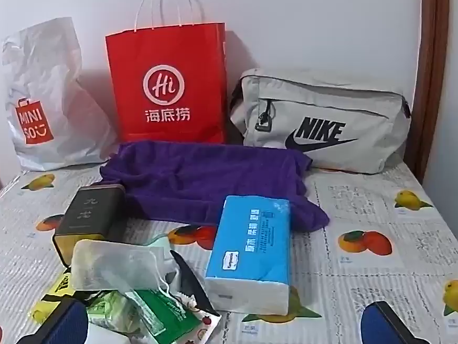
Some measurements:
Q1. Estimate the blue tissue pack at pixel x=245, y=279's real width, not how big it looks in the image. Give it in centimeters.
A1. Approx. 8.6 centimeters

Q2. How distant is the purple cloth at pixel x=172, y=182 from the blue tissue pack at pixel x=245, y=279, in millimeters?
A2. Approx. 279 millimeters

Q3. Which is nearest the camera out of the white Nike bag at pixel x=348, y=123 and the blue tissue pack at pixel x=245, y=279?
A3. The blue tissue pack

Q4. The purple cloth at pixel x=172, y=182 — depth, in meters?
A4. Approx. 0.551 meters

